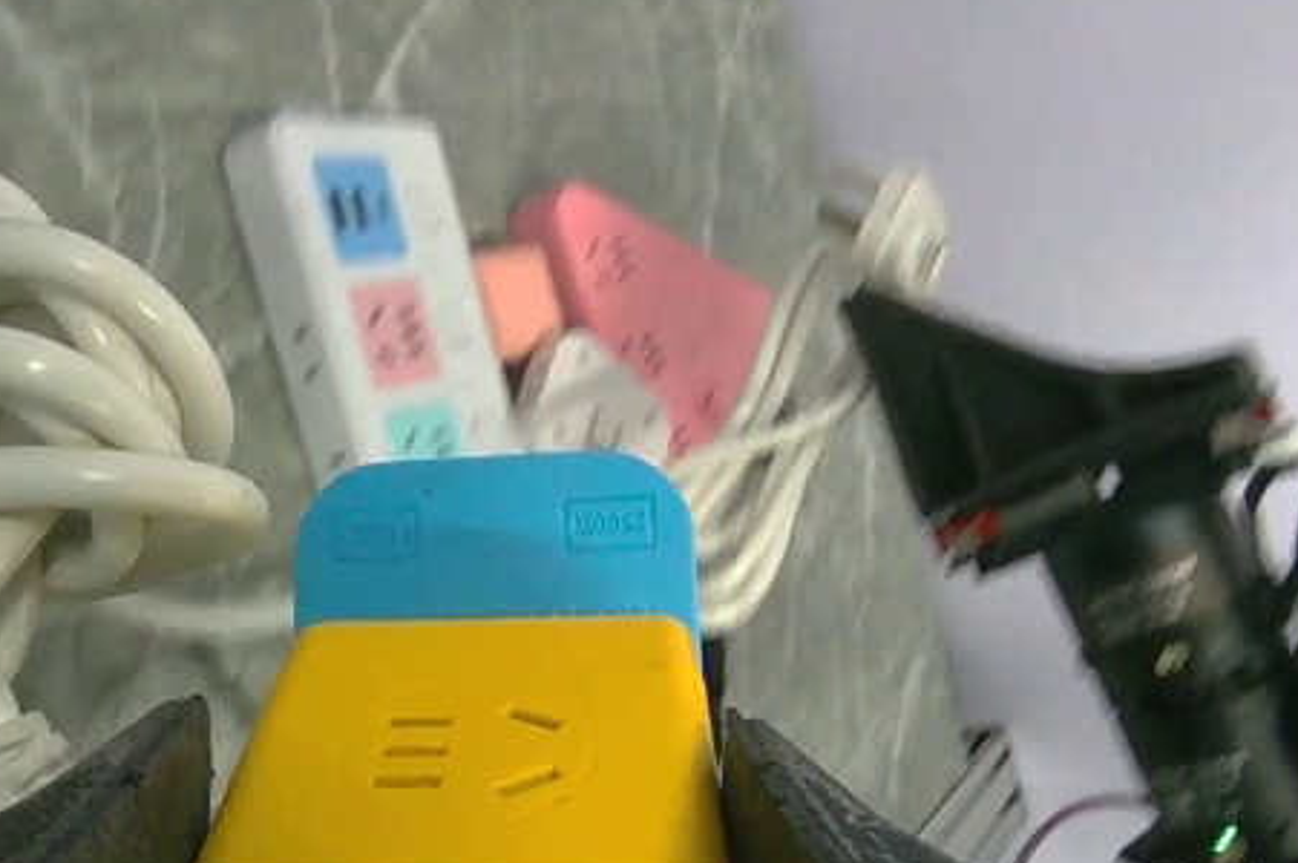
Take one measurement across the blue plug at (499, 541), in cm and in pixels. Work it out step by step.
Real size ≈ 6.4 cm
Edges: (301, 538), (692, 544)
Size in the image = √((692 - 301)² + (544 - 538)²) = 391 px
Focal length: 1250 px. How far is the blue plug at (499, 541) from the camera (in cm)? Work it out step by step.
Depth = focal length × real size / size in the image = 1250 × 6.4 / 391 = 20.5 cm
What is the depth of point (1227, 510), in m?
0.351
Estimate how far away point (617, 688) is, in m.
0.152
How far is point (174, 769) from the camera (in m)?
0.125
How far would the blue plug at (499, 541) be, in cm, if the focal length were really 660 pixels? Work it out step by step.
Depth = focal length × real size / size in the image = 660 × 6.4 / 391 = 10.8 cm
